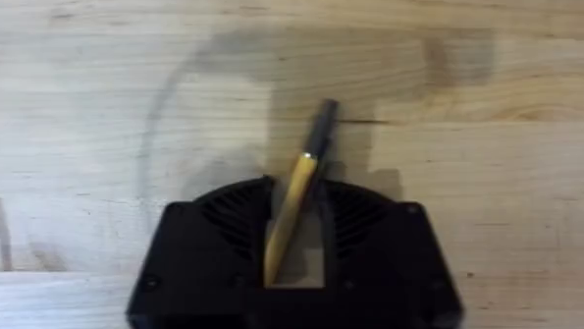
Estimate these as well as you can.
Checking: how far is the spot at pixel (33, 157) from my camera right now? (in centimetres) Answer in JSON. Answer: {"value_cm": 20.6}
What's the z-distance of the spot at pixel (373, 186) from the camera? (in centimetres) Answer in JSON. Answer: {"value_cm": 21.0}
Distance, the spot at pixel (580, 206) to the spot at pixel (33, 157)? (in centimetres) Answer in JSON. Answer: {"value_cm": 32.1}
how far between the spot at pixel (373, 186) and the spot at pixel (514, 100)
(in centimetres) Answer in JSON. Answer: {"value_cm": 9.2}
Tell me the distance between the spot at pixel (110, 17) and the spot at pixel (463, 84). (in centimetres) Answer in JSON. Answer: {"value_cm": 19.8}
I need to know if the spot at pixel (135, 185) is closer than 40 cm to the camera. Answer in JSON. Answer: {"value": true}
